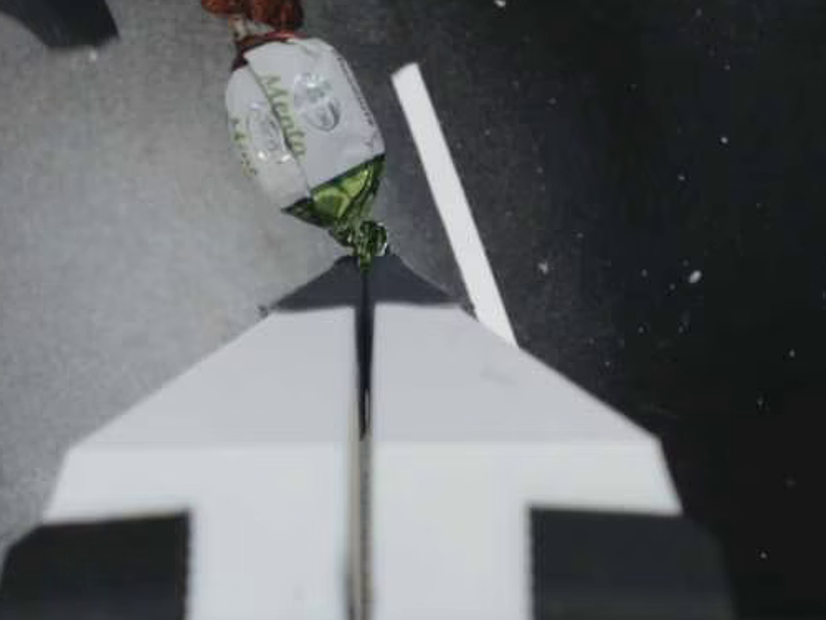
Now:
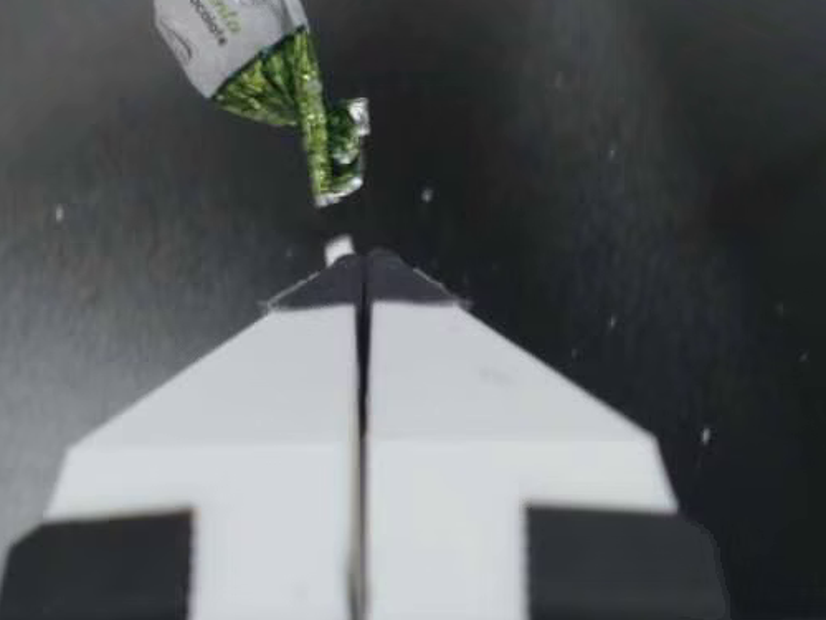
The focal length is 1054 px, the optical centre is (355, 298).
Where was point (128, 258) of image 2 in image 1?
[176, 102]
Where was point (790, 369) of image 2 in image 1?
out of view
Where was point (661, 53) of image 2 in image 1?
out of view
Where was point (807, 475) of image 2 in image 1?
out of view
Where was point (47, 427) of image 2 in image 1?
[124, 290]
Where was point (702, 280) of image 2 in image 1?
[819, 88]
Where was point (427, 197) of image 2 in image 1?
[497, 7]
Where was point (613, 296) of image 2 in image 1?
[716, 114]
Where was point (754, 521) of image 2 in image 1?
out of view
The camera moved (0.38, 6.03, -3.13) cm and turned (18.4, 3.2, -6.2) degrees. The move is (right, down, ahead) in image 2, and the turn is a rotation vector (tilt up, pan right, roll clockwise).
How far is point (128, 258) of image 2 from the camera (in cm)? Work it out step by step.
Same point in image 1: (176, 102)
Lens distortion: small
Without the rotation = (176, 102) rotated by (-18.4, -3.2, 6.2) degrees = (121, 421)
Shift in y = 421 − 258 = 163 px
Pixels from centre = 421 − 298 = 123 px
Depth = (focal length × move down − pixels from centre × move ahead) / shift = (1054 × 6.03 − 123 × (-3.13)) / 163 = (6355.62 − (-384.99)) / 163 = 6740.61 / 163 = 41.4 cm
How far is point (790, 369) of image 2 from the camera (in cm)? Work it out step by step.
Same point in image 1: out of view, so can't triangulate
Depth ≈ 33.5 cm
